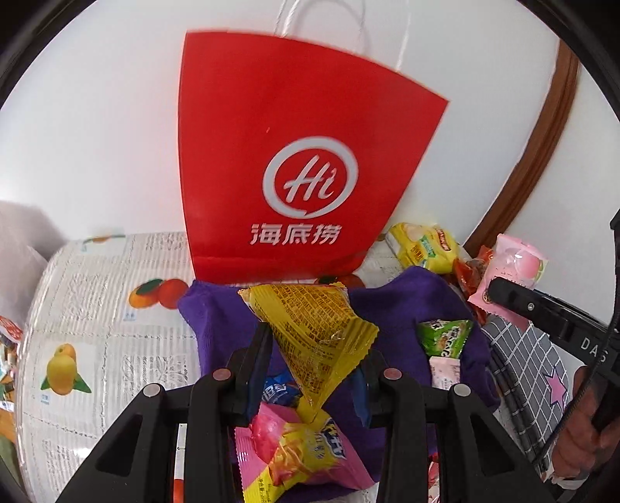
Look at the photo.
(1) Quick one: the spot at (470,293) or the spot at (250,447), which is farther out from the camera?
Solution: The spot at (470,293).
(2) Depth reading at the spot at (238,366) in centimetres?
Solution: 8.5 cm.
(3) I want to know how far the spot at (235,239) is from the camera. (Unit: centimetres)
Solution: 23.3 cm.
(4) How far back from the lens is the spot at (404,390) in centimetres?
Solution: 6.8 cm.
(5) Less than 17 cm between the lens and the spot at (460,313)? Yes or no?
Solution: No.
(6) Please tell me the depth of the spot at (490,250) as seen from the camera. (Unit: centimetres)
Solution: 41.5 cm.
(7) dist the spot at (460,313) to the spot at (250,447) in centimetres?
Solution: 31.7 cm.
